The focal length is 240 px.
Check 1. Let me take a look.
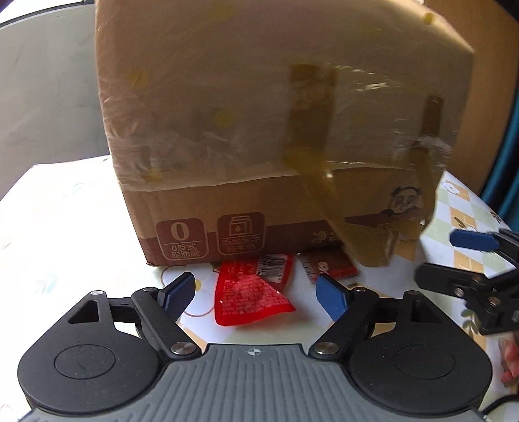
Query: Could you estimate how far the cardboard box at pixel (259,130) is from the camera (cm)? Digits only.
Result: 11.6
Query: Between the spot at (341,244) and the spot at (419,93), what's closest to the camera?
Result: spot at (419,93)
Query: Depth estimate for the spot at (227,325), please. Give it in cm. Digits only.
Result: 13.7
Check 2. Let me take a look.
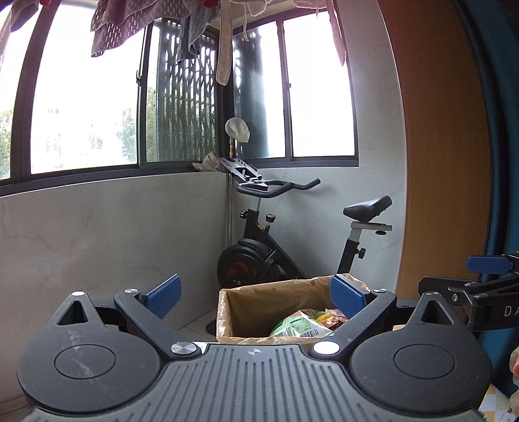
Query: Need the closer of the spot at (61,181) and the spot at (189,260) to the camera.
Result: spot at (61,181)
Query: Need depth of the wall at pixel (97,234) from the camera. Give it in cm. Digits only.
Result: 84.9
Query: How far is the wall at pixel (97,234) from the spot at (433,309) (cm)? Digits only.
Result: 106.6
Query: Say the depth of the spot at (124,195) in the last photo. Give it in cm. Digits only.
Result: 94.6
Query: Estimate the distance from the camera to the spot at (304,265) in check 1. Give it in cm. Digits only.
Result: 18.4
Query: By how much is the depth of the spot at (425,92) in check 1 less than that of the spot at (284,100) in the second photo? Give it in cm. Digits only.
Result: 140.1
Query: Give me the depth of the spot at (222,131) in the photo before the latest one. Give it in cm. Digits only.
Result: 11.3
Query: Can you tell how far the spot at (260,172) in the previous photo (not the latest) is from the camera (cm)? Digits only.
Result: 13.1
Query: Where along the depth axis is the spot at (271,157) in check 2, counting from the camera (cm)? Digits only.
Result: 157.8
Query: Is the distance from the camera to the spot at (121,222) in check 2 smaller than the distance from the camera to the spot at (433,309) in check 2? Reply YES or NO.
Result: NO.
